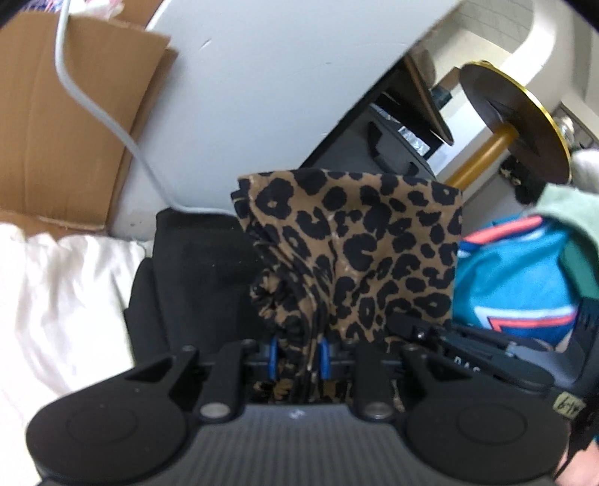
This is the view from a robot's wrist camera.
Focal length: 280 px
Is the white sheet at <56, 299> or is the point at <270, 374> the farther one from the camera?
The white sheet at <56, 299>

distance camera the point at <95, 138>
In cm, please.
17.4 cm

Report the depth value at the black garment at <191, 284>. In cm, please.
21.4 cm

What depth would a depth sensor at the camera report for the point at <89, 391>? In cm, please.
5.6 cm

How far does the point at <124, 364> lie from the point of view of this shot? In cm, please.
17.4 cm

